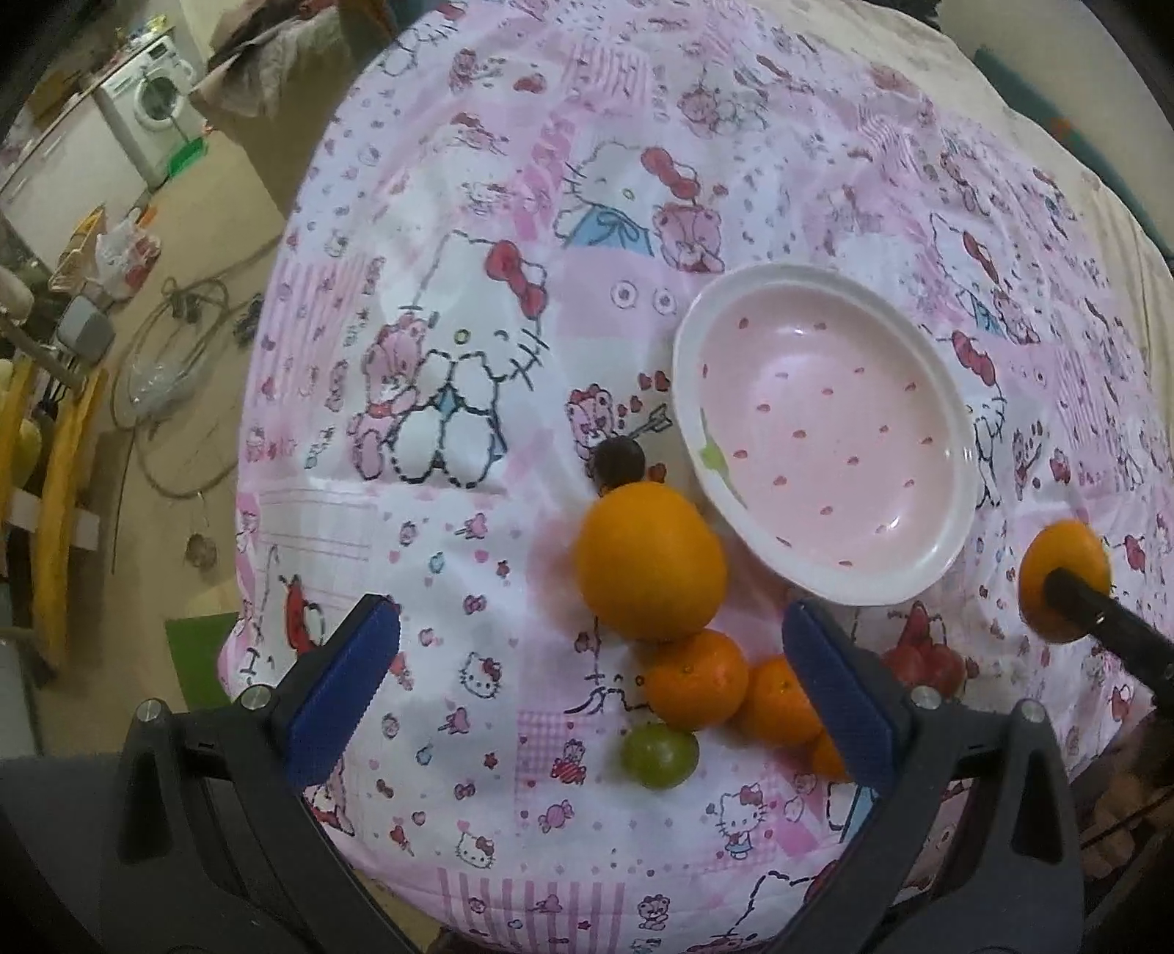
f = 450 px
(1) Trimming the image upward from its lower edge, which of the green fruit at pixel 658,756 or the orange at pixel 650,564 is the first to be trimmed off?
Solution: the green fruit
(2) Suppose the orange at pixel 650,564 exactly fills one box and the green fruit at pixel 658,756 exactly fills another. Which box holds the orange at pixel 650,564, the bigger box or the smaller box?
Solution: the bigger box
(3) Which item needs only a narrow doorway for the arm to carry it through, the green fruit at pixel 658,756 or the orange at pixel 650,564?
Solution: the green fruit
